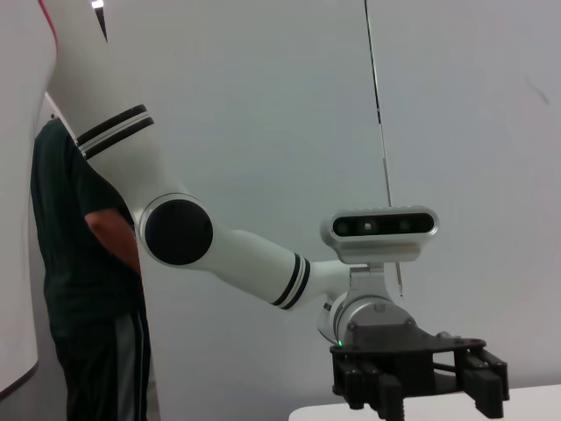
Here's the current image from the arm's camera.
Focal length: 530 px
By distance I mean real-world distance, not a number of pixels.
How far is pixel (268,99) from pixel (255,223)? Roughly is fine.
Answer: approx. 7 inches
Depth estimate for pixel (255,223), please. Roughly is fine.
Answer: approx. 31 inches
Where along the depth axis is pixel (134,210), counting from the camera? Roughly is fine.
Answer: approx. 18 inches
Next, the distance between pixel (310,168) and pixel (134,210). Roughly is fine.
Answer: approx. 15 inches
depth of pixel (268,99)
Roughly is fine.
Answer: approx. 31 inches
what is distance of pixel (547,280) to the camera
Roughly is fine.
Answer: approx. 30 inches
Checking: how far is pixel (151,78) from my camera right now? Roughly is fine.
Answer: approx. 32 inches
